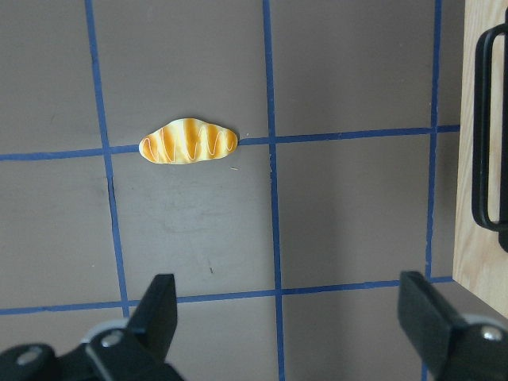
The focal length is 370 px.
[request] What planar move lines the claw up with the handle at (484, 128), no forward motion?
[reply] Jog 17.7 centimetres to the right and 5.7 centimetres up.
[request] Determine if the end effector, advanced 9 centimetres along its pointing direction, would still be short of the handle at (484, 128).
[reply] Yes
